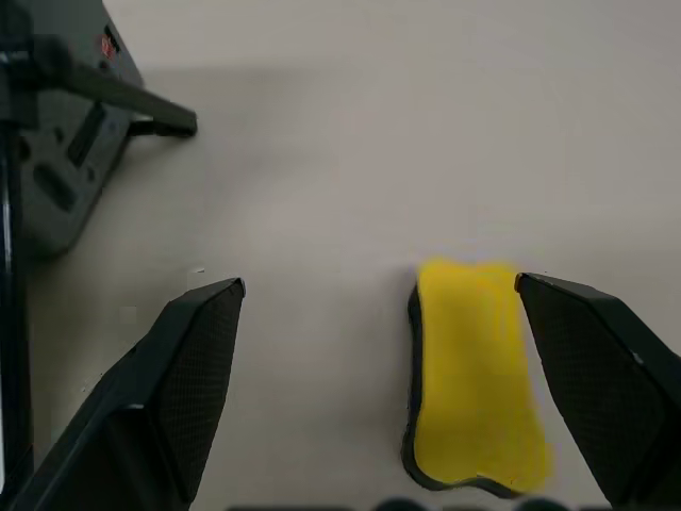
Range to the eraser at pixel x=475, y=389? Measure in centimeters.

11

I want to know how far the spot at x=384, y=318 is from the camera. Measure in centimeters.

14

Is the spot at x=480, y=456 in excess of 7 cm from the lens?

Yes

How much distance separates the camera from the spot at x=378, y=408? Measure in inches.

5

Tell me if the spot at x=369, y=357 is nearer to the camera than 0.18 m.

Yes

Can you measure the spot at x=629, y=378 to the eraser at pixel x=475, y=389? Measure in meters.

0.05

